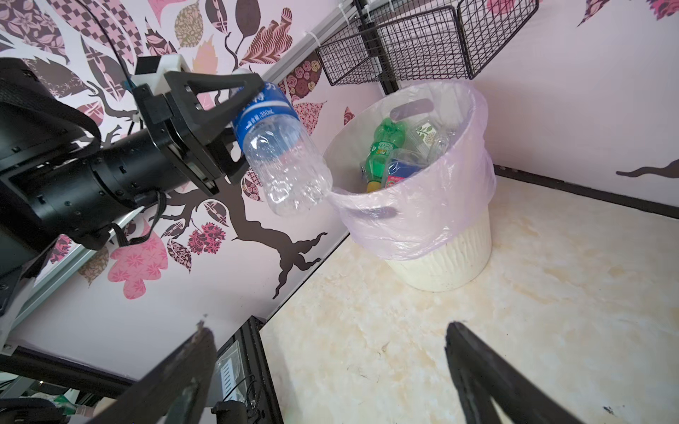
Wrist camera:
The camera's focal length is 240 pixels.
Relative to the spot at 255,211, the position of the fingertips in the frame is lower.
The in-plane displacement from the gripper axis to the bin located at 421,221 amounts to 0.12 m to the right and 0.07 m down.
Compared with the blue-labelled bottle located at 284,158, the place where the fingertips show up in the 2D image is lower.
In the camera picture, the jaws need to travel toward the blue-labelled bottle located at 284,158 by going up.
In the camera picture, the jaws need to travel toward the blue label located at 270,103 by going up.
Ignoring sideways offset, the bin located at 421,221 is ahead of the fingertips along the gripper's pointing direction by 0.19 m.
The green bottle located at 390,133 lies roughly 0.42 m from the fingertips.
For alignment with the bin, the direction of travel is right.
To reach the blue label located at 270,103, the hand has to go left.
